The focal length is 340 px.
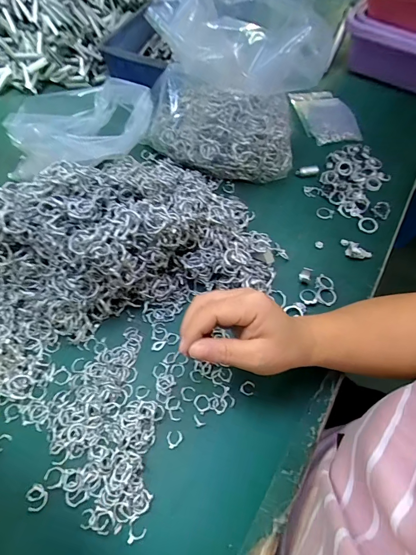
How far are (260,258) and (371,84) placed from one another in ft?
1.370

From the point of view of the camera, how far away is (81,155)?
409 millimetres

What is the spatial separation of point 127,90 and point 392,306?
41.1 centimetres

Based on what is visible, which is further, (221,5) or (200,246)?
(221,5)

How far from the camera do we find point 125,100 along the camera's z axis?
45.3 cm

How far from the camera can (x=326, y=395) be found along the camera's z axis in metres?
0.350

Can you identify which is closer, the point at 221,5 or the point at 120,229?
the point at 120,229

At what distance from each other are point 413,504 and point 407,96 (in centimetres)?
59.9

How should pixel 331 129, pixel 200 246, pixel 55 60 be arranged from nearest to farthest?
1. pixel 200 246
2. pixel 331 129
3. pixel 55 60

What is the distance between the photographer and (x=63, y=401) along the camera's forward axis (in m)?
0.343

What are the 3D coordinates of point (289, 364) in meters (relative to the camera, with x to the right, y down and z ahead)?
(0.070, 0.075, 0.289)

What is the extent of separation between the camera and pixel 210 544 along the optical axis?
290 millimetres

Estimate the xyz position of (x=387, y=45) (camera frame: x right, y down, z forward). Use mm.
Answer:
(274, -354, 515)

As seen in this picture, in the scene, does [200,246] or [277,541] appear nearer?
[277,541]

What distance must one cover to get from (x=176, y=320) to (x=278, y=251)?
16.0 cm

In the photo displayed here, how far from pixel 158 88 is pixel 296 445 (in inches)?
20.01

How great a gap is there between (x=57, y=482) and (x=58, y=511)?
0.023 meters

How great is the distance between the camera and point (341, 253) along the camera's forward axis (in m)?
0.441

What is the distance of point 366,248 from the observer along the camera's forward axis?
0.435 metres

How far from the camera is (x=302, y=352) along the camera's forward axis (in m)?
0.296

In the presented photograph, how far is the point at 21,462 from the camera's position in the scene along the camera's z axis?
31.7 centimetres

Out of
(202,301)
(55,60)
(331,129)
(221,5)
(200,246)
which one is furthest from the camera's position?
(55,60)

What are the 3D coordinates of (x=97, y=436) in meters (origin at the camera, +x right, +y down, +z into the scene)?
(-0.107, 0.154, 0.325)
